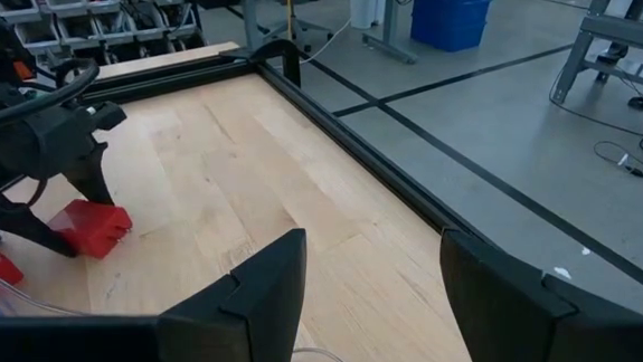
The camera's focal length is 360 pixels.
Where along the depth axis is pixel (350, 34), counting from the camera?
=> It's 130.1 inches away.
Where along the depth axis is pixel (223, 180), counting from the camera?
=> It's 16.5 inches away.
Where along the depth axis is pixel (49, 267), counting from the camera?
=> It's 13.0 inches away.
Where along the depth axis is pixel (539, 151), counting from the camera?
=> It's 72.2 inches away.
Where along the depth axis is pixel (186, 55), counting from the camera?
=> It's 27.3 inches away.
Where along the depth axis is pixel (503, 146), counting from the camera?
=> It's 73.6 inches away.
